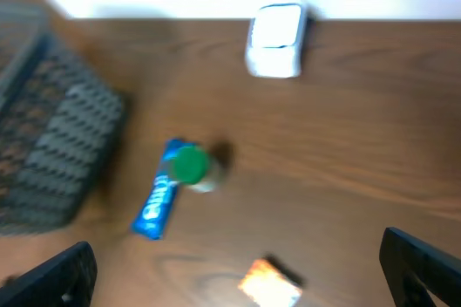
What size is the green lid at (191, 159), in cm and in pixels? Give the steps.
True size ≈ 6.4 cm
Edge pixels: (181, 181), (198, 148)
Apparent size = √((198 - 181)² + (181 - 148)²) = 37 px
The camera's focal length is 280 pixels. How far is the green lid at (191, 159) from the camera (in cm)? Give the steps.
Depth = focal length × true size / apparent size = 280 × 6.4 / 37 = 48.4 cm
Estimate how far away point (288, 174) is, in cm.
50.4
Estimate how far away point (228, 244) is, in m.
0.500
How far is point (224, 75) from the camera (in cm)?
63.1
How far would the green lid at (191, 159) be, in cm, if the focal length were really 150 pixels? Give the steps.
Depth = focal length × true size / apparent size = 150 × 6.4 / 37 = 25.9 cm
